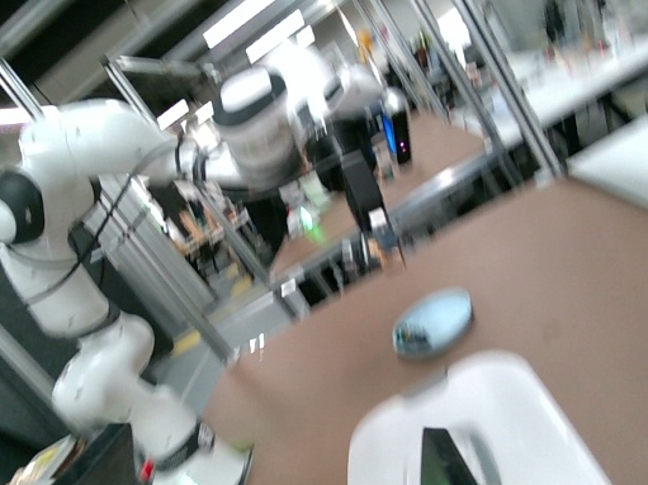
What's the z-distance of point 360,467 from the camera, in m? about 0.763 m
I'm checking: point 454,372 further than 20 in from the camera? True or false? true
